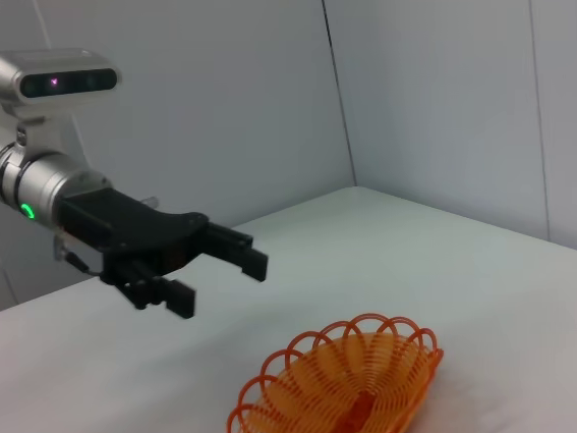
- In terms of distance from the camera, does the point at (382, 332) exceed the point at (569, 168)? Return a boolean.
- false
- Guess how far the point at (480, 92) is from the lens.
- around 27.6 inches
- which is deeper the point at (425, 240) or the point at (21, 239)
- the point at (21, 239)
